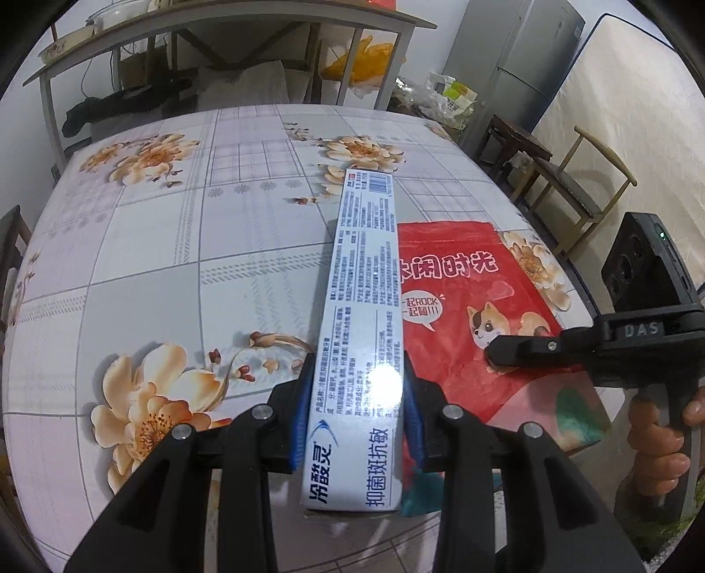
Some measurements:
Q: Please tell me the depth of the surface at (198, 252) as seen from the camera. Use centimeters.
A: about 17.3 centimeters
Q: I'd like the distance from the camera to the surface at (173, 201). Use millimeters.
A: about 198 millimeters
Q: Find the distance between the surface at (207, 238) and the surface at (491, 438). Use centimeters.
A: about 20.9 centimeters
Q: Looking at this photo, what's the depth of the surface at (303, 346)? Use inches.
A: about 6.0 inches
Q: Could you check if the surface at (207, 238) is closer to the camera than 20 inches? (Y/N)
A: Y
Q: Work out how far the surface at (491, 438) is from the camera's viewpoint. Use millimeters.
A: about 65 millimeters
